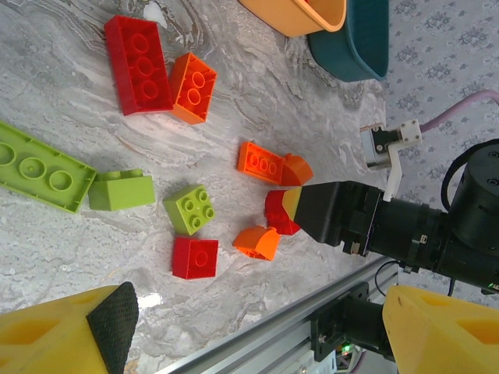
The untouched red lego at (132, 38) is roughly 1.4 inches across.
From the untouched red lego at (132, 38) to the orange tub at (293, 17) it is 7.4 inches.
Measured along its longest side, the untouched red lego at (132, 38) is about 2.6 inches.
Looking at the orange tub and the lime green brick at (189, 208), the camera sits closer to the lime green brick.
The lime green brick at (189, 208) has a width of 1.4 inches.
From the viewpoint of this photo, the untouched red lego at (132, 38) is 8.3 inches away.
